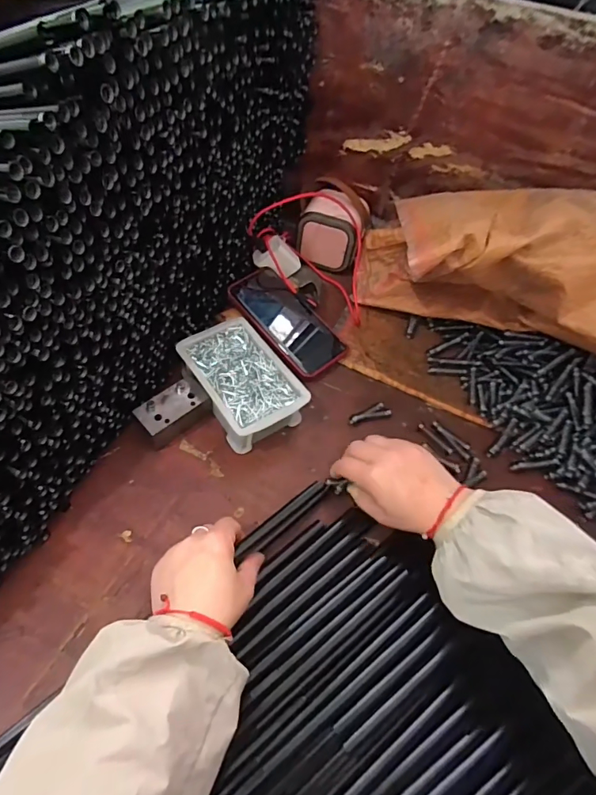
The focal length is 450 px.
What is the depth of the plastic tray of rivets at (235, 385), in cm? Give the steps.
Opposite edges: (215, 324), (277, 431)
Real size ~ 14.3 cm
Apparent size = sqrt((277 - 215)**2 + (431 - 324)**2) = 124 px
Depth = focal length * real size / apparent size = 450 * 14.3 / 124 = 51.9 cm
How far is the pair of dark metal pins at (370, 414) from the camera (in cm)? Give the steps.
Opposite edges: (348, 420), (391, 411)
Real size ~ 5.2 cm
Apparent size = sqrt((391 - 348)**2 + (420 - 411)**2) = 44 px
Depth = focal length * real size / apparent size = 450 * 5.2 / 44 = 53.2 cm
